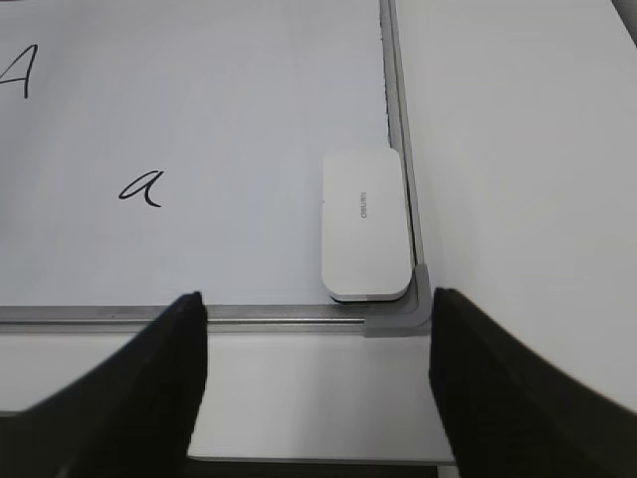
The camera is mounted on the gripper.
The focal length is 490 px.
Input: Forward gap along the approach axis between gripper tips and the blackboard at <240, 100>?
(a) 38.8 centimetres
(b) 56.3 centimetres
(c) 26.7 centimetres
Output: (a)
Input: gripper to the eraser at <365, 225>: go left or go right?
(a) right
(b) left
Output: (a)
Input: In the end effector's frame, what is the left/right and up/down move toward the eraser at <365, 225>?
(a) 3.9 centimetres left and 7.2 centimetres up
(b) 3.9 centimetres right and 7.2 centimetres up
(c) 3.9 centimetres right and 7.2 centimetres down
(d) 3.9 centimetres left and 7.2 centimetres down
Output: (c)
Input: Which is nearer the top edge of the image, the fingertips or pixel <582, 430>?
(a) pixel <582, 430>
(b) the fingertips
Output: (b)
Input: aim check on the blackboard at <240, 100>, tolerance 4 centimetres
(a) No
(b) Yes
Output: (a)
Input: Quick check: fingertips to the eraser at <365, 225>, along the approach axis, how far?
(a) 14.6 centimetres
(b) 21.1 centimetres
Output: (b)
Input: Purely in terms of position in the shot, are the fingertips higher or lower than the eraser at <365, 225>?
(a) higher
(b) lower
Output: (b)
